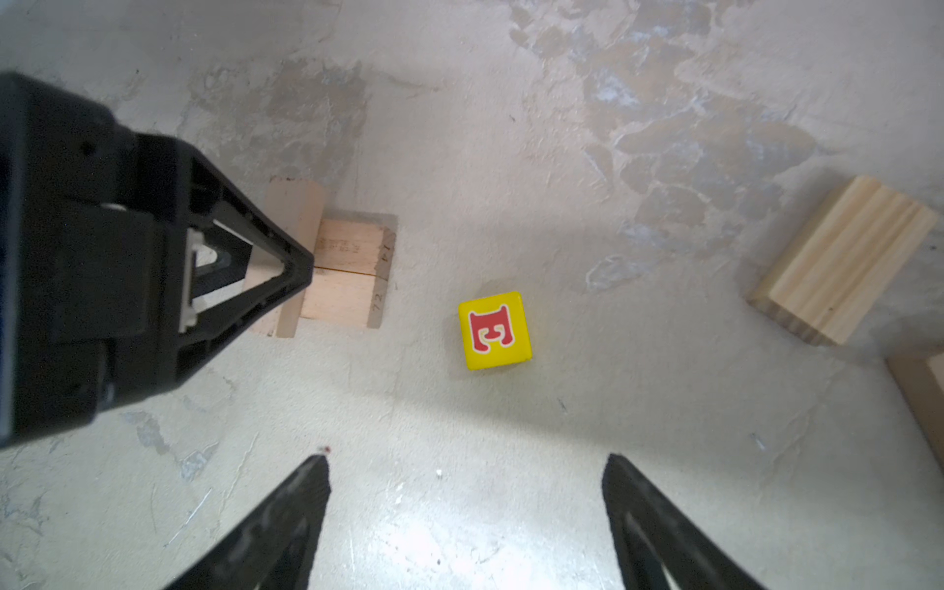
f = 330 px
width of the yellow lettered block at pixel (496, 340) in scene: 1 inch
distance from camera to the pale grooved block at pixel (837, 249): 5 inches
